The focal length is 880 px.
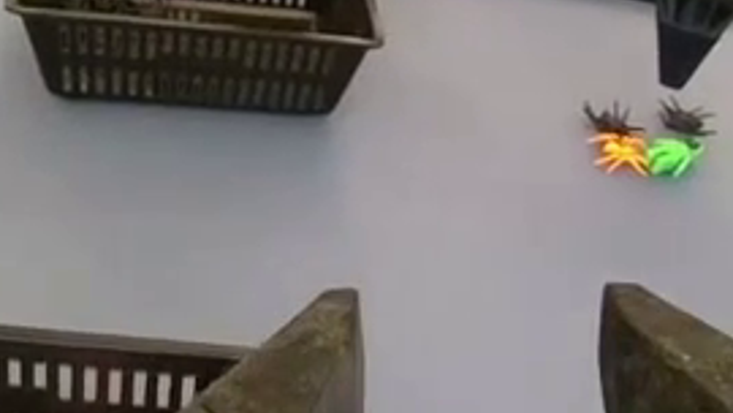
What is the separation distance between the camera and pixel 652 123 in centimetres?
47.5

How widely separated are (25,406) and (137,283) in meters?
0.082

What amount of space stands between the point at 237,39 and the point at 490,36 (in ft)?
0.611

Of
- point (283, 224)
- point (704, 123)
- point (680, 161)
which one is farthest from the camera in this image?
point (704, 123)

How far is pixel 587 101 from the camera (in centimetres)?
47.8

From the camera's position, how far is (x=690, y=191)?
438 millimetres

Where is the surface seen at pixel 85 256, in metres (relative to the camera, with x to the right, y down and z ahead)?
(-0.106, 0.019, 0.336)

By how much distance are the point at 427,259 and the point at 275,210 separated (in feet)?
0.220

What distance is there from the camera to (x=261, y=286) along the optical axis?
1.123 ft

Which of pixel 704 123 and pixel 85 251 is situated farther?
pixel 704 123

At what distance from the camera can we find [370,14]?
1.290 ft

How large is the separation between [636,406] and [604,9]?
50.3 cm

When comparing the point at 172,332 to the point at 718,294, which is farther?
the point at 718,294

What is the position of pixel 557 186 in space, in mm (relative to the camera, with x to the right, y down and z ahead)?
(92, -10, 421)

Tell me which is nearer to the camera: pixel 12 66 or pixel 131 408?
pixel 131 408

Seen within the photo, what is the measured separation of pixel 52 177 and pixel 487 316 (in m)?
0.185

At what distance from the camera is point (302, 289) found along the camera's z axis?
1.132ft

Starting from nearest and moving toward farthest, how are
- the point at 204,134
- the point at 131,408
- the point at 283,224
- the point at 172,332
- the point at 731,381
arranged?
1. the point at 731,381
2. the point at 131,408
3. the point at 172,332
4. the point at 283,224
5. the point at 204,134

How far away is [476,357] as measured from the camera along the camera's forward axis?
1.111 feet

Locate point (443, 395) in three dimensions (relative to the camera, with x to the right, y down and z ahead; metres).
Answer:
(0.029, 0.069, 0.322)

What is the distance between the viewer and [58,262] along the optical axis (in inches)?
13.04

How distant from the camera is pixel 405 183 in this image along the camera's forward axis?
0.401 m

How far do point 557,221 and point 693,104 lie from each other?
0.151 meters
